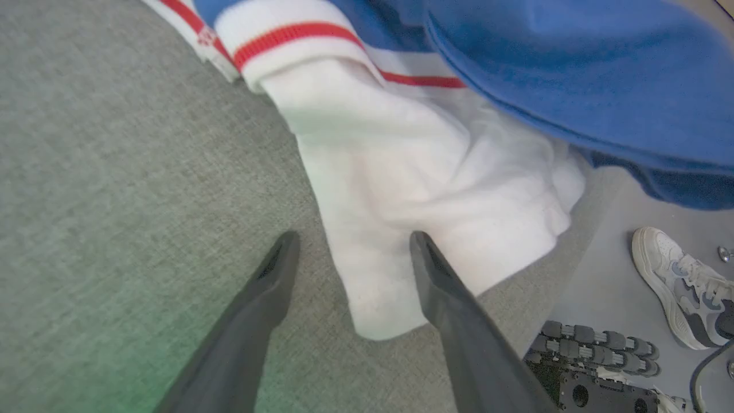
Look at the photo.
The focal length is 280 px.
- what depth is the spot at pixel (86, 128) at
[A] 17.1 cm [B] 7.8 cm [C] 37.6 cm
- [B] 7.8 cm
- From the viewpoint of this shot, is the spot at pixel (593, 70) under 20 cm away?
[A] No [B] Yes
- [B] Yes
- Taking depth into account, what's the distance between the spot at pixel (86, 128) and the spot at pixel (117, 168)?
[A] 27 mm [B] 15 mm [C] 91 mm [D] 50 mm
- [B] 15 mm
